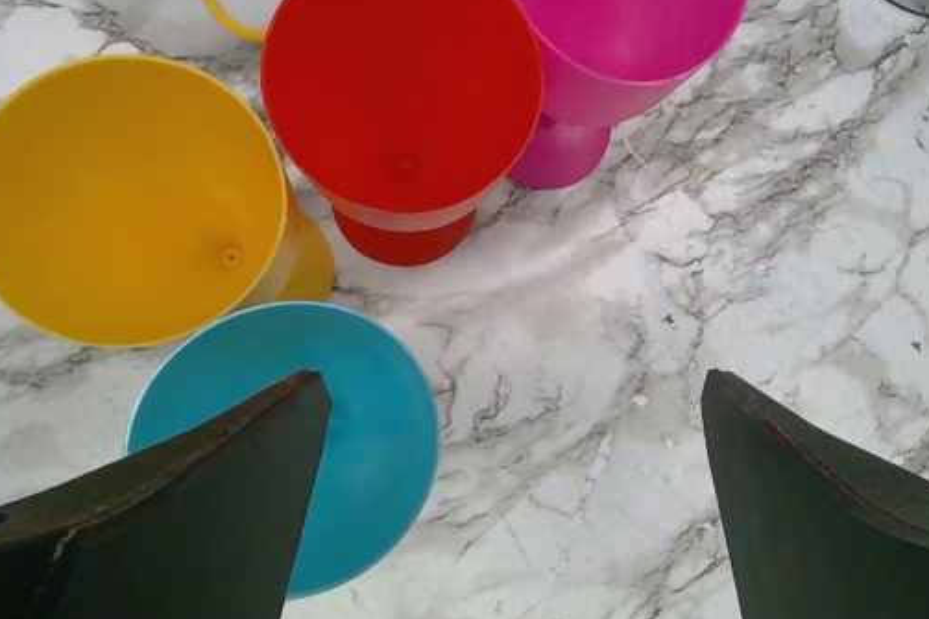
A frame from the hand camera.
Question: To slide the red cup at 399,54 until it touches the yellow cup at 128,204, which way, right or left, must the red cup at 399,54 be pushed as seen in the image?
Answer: Left

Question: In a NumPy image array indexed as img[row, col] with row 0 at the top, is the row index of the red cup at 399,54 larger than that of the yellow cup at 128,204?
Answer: No

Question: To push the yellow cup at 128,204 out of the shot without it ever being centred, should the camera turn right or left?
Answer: Right

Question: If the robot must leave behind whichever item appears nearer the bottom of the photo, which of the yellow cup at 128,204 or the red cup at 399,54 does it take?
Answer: The red cup

